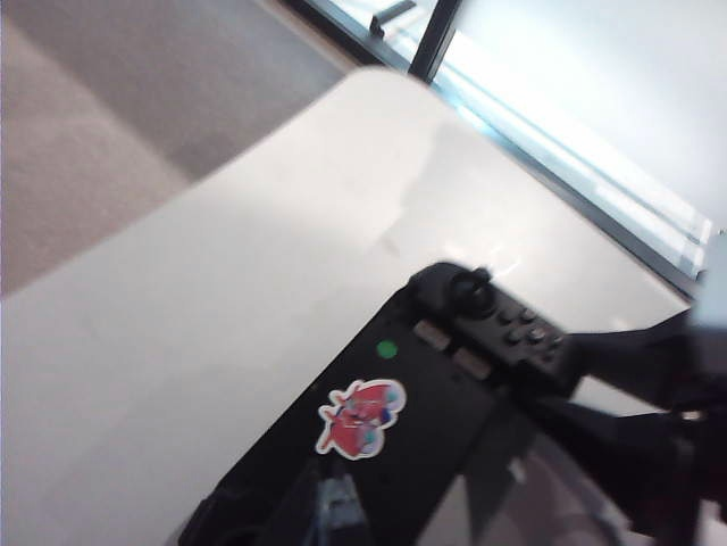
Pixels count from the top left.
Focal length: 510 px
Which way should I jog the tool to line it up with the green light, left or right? Right
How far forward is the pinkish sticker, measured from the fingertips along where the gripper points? 5.1 inches
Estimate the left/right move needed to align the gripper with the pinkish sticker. Right 0.2 inches
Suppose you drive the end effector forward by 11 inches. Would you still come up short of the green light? No
